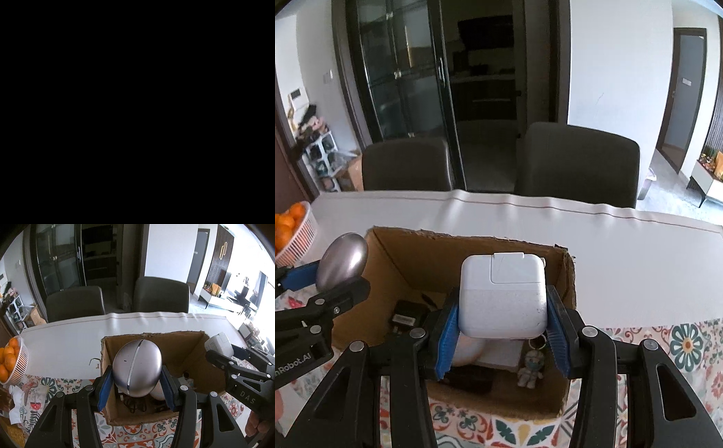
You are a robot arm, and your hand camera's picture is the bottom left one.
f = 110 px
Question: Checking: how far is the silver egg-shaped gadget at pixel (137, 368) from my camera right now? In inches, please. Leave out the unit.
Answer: 3.9

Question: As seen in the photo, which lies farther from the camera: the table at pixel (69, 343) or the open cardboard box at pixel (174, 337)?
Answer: table

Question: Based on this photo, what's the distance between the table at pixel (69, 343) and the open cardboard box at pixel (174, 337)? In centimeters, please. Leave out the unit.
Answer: 37.0

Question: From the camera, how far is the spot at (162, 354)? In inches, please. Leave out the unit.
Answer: 10.1

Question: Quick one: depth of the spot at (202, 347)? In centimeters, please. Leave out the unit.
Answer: 22.9

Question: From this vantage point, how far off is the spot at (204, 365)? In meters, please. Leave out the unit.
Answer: 0.223

